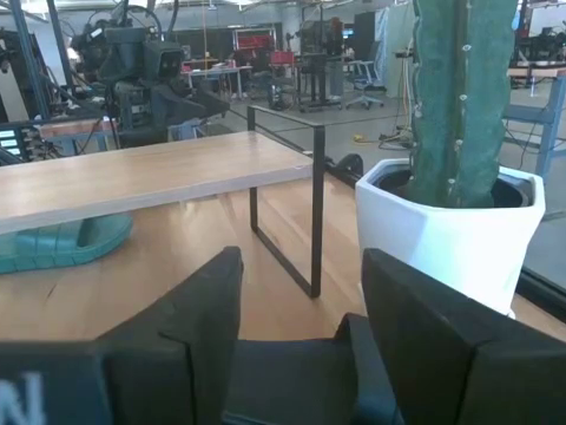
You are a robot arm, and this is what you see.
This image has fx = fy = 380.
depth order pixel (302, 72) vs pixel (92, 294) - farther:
pixel (302, 72)
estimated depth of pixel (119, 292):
44.5 centimeters
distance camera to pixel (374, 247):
32.5 centimeters
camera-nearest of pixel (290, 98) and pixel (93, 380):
pixel (93, 380)
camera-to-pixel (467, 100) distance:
26.8 centimeters
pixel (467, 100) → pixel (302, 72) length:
463.2 centimeters
